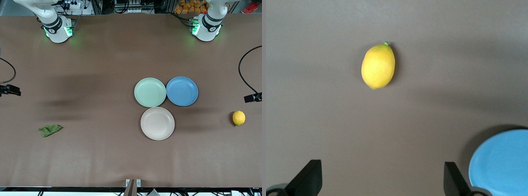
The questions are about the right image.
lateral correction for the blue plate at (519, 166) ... right: 27.5 cm
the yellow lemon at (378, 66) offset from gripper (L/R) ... left: 2.3 cm
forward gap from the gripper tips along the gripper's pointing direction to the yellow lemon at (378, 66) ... 22.2 cm
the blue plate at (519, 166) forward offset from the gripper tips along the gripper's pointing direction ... 27.1 cm
